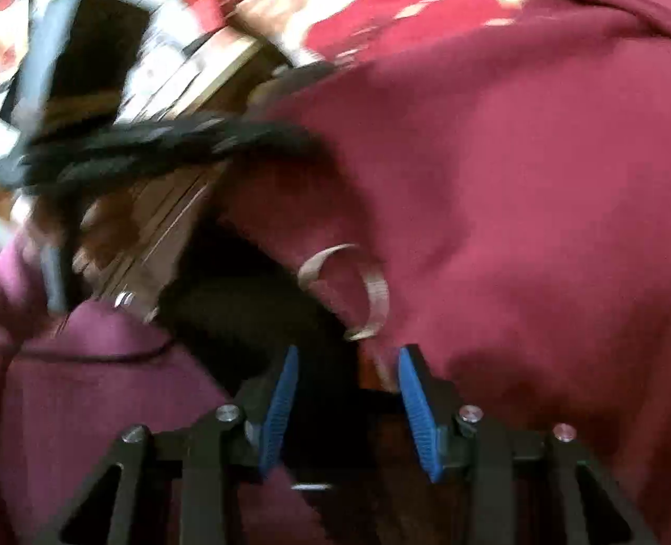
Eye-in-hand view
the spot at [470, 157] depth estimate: 126 millimetres
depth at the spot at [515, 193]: 113 millimetres
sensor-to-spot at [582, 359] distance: 103 millimetres
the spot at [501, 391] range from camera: 123 millimetres
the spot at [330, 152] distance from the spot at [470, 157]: 67 millimetres
